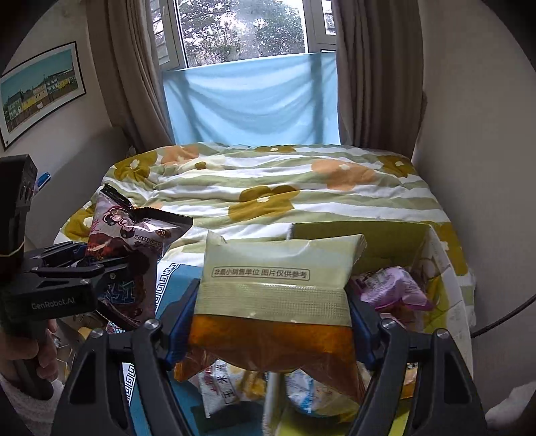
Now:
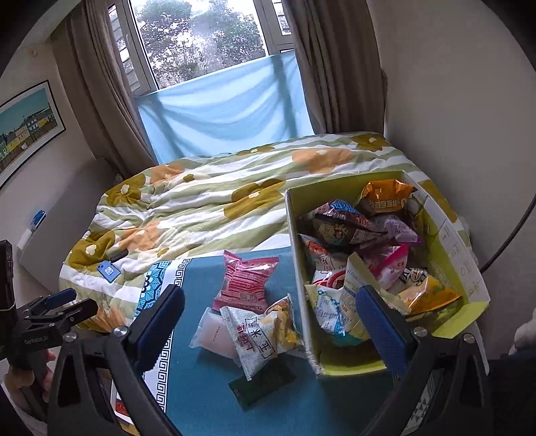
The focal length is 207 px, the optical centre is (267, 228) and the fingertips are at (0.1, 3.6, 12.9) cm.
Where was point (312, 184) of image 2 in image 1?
[323, 223]
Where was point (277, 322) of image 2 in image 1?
[246, 374]
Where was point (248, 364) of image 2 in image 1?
[210, 403]
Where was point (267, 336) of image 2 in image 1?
[233, 385]
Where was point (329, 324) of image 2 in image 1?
[297, 397]
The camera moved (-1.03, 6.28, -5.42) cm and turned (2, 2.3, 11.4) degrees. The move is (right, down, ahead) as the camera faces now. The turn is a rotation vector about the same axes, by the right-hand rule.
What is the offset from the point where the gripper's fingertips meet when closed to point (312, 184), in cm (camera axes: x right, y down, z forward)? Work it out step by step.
Match in image 1: (323, 223)
Lens distortion: small
With the camera's turn undone = (323, 223) rotated by (-2, -2.3, -11.4) degrees = (313, 220)
Disparity in y = 220 - 184 = 36 px
Pixels from centre = 220 - 228 = -8 px
Depth = (focal length × move down - pixels from centre × move ahead) / disparity = (207 × 6.28 - (-8) × (-5.42)) / 36 = (1299.96 - 43.36) / 36 = 1256.6 / 36 = 34.9 cm
Right of the camera ≈ 7.7 cm
Down from the camera ≈ -7.7 cm
Offset = (right, down, depth) - fingertips = (7.7, -7.7, 34.9) - (0.1, 3.6, 12.9) = (7.6, -11.3, 22.0) cm
Between the fingers? no
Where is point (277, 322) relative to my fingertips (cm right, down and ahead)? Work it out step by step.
Match in image 1: (246, 374)
Lens distortion: too large to triangulate
Depth by eye ≈ 25.7 cm
Right of the camera ≈ 1.3 cm
Down from the camera ≈ 12.6 cm
Offset = (right, down, depth) - fingertips = (1.3, 12.6, 25.7) - (0.1, 3.6, 12.9) = (1.2, 9.0, 12.8) cm
Between the fingers? no
